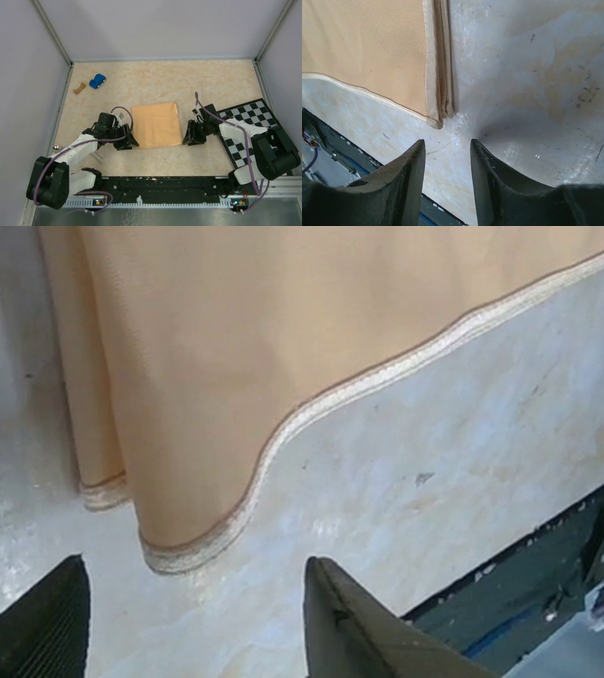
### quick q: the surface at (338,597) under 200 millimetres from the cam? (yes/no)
Yes

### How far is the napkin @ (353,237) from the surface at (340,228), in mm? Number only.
7

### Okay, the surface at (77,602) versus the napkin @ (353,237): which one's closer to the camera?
surface at (77,602)

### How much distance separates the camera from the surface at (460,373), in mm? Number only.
264

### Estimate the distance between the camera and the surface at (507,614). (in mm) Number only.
434

